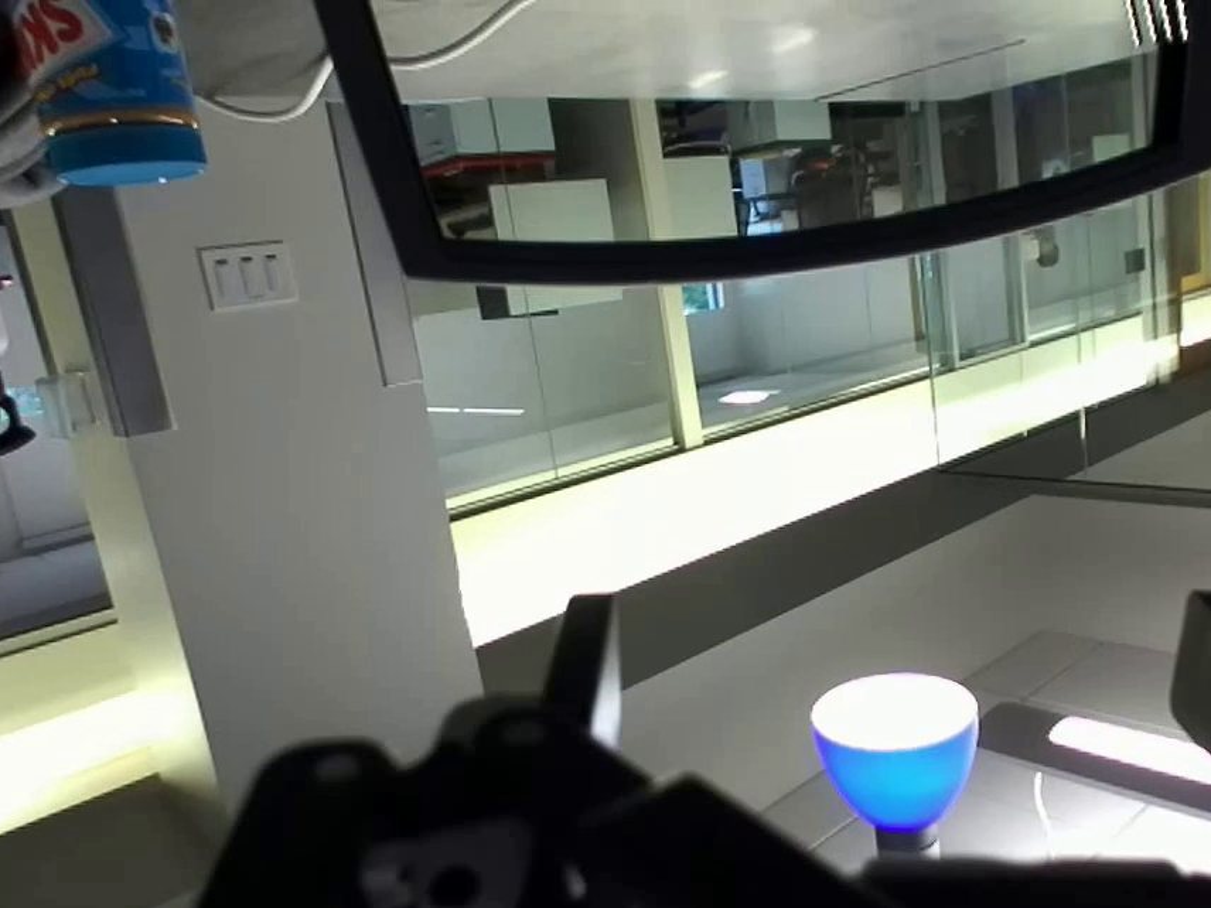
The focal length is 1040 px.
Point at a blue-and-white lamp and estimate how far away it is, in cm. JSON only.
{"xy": [896, 758], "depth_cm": 124.8}
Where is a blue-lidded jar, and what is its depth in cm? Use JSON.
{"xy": [102, 105], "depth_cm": 50.1}
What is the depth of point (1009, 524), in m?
3.656
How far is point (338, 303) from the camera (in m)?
1.987
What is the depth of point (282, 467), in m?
1.940
